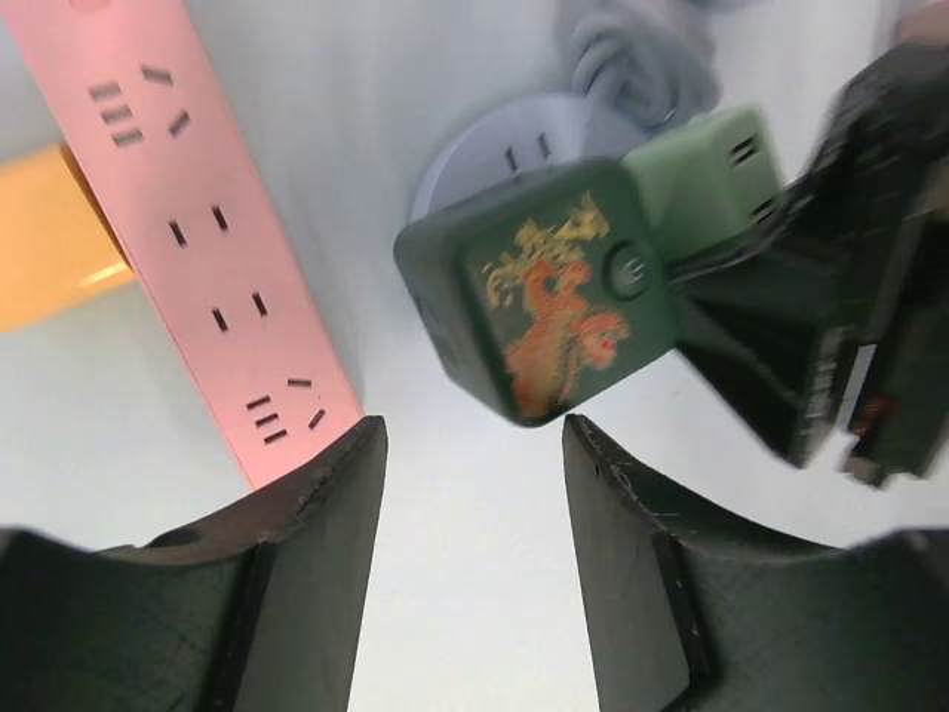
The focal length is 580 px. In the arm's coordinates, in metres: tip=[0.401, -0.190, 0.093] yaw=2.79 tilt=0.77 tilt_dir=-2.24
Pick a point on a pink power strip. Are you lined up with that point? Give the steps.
Pink power strip: pixel (123, 73)
Spot straight below the gripper: (414, 373)
Gap right in the picture ≈ -0.084 m
Gap up in the picture ≈ 0.096 m
Picture right, in the arm's axes = (cos(yaw), sin(yaw)) = (cos(2.79), sin(2.79)) = (-0.939, 0.344)
Picture up, in the arm's axes = (-sin(yaw), cos(yaw)) = (-0.344, -0.939)
Move = gap right × picture right + gap up × picture up = -0.084 × (-0.939, 0.344) + 0.096 × (-0.344, -0.939) = (0.046, -0.119) m
Goal = tip + move = (0.401, -0.190) + (0.046, -0.119) = (0.447, -0.309) m
Length of the move = √(0.046² + (-0.119)²) = 0.128 m
Lined up (within 0.02 m)? 0.128 ≥ 0.02, so no
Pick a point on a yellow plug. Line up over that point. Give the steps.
Yellow plug: pixel (61, 255)
Spot straight below the gripper: (414, 373)
Gap right in the picture ≈ -0.106 m
Gap up in the picture ≈ 0.046 m
Picture right, in the arm's axes = (cos(yaw), sin(yaw)) = (cos(2.79), sin(2.79)) = (-0.939, 0.344)
Picture up, in the arm's axes = (-sin(yaw), cos(yaw)) = (-0.344, -0.939)
Move = gap right × picture right + gap up × picture up = -0.106 × (-0.939, 0.344) + 0.046 × (-0.344, -0.939) = (0.084, -0.080) m
Goal = tip + move = (0.401, -0.190) + (0.084, -0.080) = (0.485, -0.270) m
Length of the move = √(0.084² + (-0.080)²) = 0.116 m
Lined up to begin with (within 0.02 m)? 0.116 ≥ 0.02, so no
